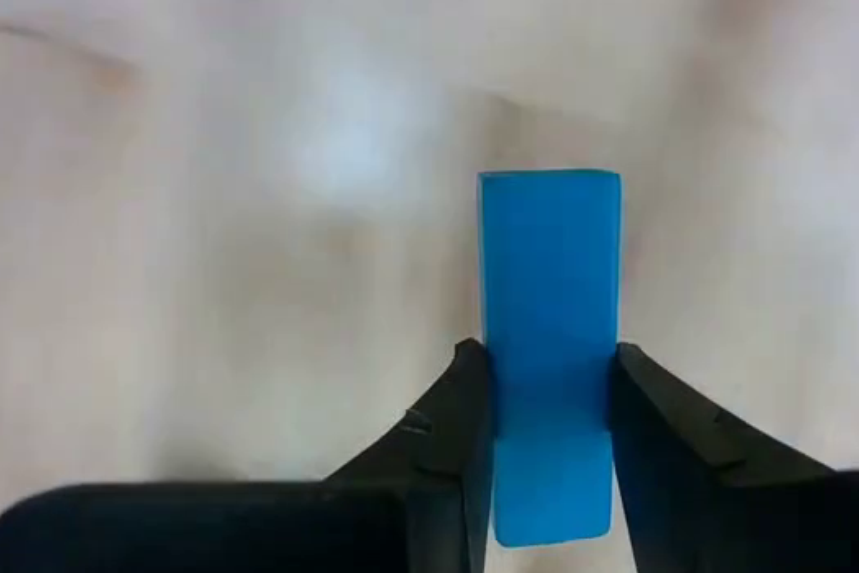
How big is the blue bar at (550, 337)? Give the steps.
Physical span ≈ 7.2 cm
Endpoints: (550, 171), (550, 542)
Apparent span = 542 - 171 = 371 px
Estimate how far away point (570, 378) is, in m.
0.098
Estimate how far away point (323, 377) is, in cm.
15.6
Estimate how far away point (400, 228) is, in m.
0.148
